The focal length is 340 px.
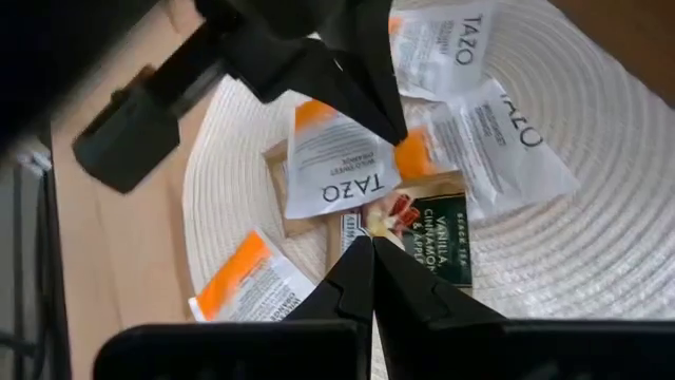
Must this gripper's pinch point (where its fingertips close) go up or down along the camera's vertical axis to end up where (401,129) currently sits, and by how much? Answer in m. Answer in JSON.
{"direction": "up", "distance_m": 0.049}

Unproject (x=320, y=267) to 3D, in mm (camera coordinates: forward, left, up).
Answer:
(188, 12, -42)

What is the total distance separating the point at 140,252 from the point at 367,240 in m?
0.221

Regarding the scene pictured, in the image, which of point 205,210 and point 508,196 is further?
point 205,210

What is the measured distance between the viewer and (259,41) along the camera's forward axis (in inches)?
4.37

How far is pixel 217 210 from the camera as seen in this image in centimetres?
23.4

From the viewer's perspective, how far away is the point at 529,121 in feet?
0.565

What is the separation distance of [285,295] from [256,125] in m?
0.125

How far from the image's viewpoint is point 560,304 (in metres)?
0.141

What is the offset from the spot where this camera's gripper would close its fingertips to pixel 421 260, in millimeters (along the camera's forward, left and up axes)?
(52, -27, -14)

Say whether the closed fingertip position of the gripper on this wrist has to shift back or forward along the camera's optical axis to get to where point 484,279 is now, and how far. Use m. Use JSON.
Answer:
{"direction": "forward", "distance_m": 0.046}

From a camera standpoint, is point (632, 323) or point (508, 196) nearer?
point (632, 323)

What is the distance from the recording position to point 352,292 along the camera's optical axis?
6.7cm

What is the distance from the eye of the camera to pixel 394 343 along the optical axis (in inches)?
3.01

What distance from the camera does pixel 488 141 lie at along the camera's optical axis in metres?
0.176

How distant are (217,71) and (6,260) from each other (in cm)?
35.8

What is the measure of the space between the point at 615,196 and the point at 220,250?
21.4 cm

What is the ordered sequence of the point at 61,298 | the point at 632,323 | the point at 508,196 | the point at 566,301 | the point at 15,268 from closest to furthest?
the point at 632,323
the point at 566,301
the point at 508,196
the point at 61,298
the point at 15,268

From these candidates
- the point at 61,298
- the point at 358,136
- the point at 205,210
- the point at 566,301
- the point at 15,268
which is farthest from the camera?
the point at 15,268

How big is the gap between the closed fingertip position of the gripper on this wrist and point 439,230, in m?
0.064

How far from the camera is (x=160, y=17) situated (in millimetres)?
366

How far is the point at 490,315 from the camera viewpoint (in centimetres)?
5.8

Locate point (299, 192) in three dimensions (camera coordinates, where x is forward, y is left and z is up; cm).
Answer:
(20.0, 2.5, 0.0)

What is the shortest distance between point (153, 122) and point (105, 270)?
0.215 m

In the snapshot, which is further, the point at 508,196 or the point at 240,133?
the point at 240,133

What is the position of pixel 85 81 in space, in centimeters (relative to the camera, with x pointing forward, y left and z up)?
(38.2, 29.1, 12.5)

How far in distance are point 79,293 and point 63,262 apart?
0.043m
